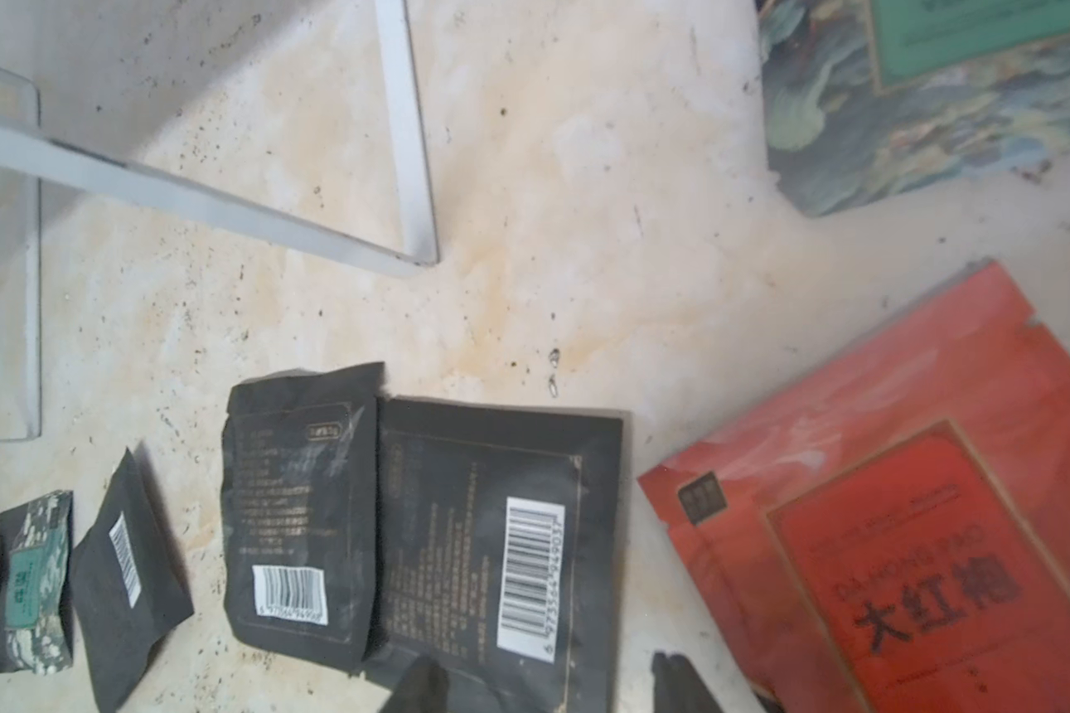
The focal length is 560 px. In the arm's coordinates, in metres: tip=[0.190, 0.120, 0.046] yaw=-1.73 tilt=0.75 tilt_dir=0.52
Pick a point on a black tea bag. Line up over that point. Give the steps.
Black tea bag: at (499, 552)
Going straight down, the gripper lands at: (636, 605)
Error right in the image ≈ -0.036 m
Error up in the image ≈ 0.006 m
Image right, in the arm's axes = (cos(yaw), sin(yaw)) = (cos(-1.73), sin(-1.73)) = (-0.159, -0.987)
Image up, in the arm's axes = (-sin(yaw), cos(yaw)) = (0.987, -0.159)
Move = error right × image right + error up × image up = -0.036 × (-0.159, -0.987) + 0.006 × (0.987, -0.159) = (0.012, 0.035) m
Goal = tip + move = (0.190, 0.120) + (0.012, 0.035) = (0.202, 0.155) m
Length of the move = √(0.012² + 0.035²) = 0.037 m
Lined up to begin with (within 0.02 m)? 0.037 ≥ 0.02, so no
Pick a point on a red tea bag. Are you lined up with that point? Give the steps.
Red tea bag: at (930, 552)
Going straight down, the gripper lands at: (636, 605)
Error right in the image ≈ 0.056 m
Error up in the image ≈ 0.018 m
Image right, in the arm's axes = (cos(yaw), sin(yaw)) = (cos(-1.73), sin(-1.73)) = (-0.159, -0.987)
Image up, in the arm's axes = (-sin(yaw), cos(yaw)) = (0.987, -0.159)
Move = error right × image right + error up × image up = 0.056 × (-0.159, -0.987) + 0.018 × (0.987, -0.159) = (0.009, -0.058) m
Goal = tip + move = (0.190, 0.120) + (0.009, -0.058) = (0.199, 0.062) m
Length of the move = √(0.009² + (-0.058)²) = 0.059 m
Lined up (within 0.02 m)? 0.059 ≥ 0.02, so no
